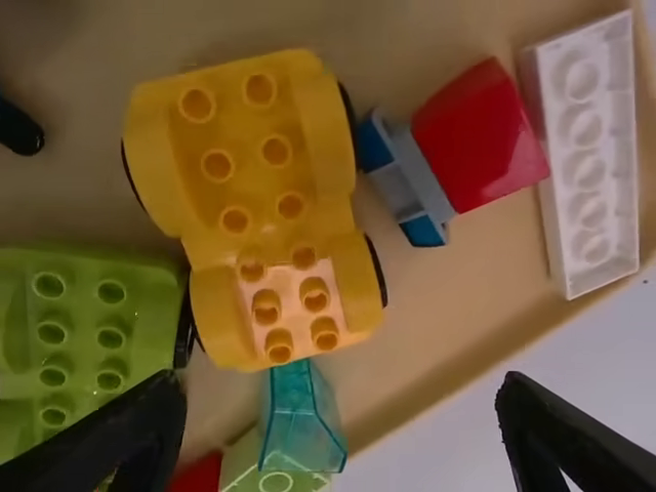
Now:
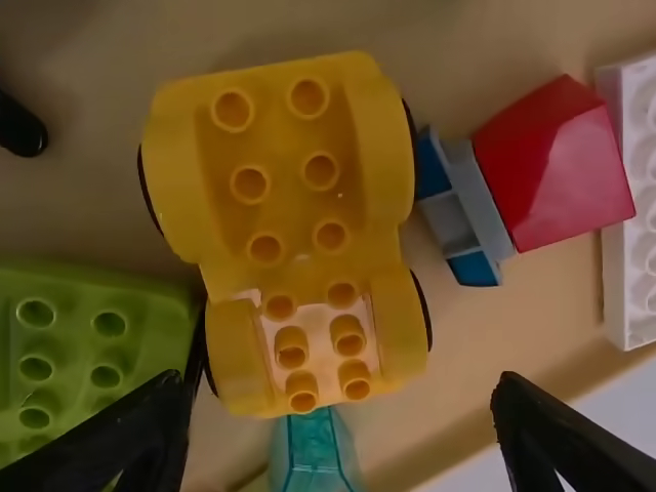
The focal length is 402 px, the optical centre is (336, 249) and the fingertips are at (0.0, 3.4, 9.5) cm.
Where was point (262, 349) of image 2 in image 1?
[241, 310]
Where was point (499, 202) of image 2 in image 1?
[437, 171]
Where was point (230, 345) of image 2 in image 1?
[212, 307]
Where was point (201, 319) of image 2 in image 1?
[187, 285]
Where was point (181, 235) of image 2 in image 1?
[163, 213]
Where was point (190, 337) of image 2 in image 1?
[179, 303]
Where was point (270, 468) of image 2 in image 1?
[259, 421]
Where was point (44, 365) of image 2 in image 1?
[58, 330]
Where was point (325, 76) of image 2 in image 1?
[272, 71]
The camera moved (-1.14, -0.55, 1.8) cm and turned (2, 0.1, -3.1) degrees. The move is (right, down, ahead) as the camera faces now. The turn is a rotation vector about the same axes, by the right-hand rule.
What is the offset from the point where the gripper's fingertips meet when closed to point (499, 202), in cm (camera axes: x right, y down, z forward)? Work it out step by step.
Same point in image 1: (437, 171)
Lens distortion: small
Corrected for the turn = (437, 171) rotated by (-2, -0.1, 3.1) degrees = (439, 191)
Disparity in x = 439 - 499 = -60 px
Pixels from centre = 439 - 336 = 103 px
Depth = (focal length * move right - pixels from centre * move ahead) / disparity = (402 * (-1.14) - 103 * 1.8) / (-60) = (-458.28 - 185.4) / (-60) = -643.68 / (-60) = 10.7 cm
Right of the camera = (x - centre x) * depth / focal length = (499 - 336) * 10.7 / 402 = 4.3 cm
Down from the camera = (y - centre y) * depth / focal length = (202 - 249) * 10.7 / 402 = -1.3 cm
Offset = (right, down, depth) - fingertips = (4.3, -1.3, 10.7) - (0.0, 3.4, 9.5) = (4.3, -4.7, 1.2) cm
Between the fingers? no
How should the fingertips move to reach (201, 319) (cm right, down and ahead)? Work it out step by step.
Same point in image 1: (187, 285)
Lens distortion: small
Corrected for the turn = (187, 285) rotated by (-2, -0.1, 3.1) degrees = (184, 291)
Disparity in y = 291 - 319 = -28 px
Pixels from centre = 291 - 249 = 42 px
Depth = (focal length * move down - pixels from centre * move ahead) / disparity = (402 * (-0.55) - 42 * 1.8) / (-28) = (-221.1 - 75.6) / (-28) = -296.7 / (-28) = 10.6 cm
Right of the camera = (x - centre x) * depth / focal length = (201 - 336) * 10.6 / 402 = -3.6 cm
Down from the camera = (y - centre y) * depth / focal length = (319 - 249) * 10.6 / 402 = 1.8 cm
Offset = (right, down, depth) - fingertips = (-3.6, 1.8, 10.6) - (0.0, 3.4, 9.5) = (-3.6, -1.6, 1.1) cm
Between the fingers? no
